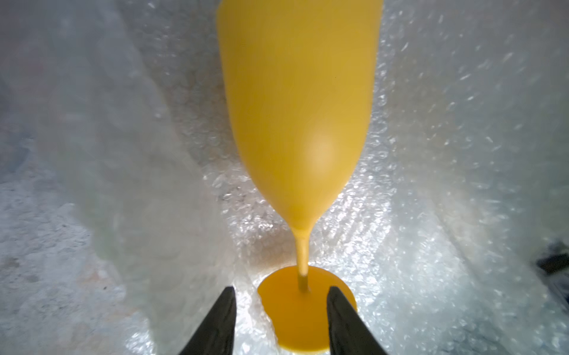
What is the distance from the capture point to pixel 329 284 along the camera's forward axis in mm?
131

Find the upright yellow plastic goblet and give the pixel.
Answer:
[299,107]

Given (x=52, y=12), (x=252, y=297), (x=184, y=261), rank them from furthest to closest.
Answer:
(x=252, y=297) → (x=184, y=261) → (x=52, y=12)

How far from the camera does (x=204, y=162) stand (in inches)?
5.61

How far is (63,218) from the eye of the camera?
0.395 ft

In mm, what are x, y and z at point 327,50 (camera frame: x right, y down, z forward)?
(17, -44, 71)

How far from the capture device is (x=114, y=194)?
0.127 meters

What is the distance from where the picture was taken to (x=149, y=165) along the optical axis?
131mm

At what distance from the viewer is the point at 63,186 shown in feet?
0.385

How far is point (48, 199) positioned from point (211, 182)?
0.091m

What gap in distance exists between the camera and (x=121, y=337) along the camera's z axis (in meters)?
0.145

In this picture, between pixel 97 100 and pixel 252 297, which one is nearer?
pixel 97 100

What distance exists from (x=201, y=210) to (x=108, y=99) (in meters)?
0.085

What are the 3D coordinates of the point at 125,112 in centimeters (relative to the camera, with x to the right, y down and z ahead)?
(-9.5, -3.9, 12.1)

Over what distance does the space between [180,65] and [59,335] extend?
0.184 m

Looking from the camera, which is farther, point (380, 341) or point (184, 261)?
point (380, 341)

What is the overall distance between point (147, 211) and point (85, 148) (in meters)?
0.049

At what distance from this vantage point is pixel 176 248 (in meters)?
0.147
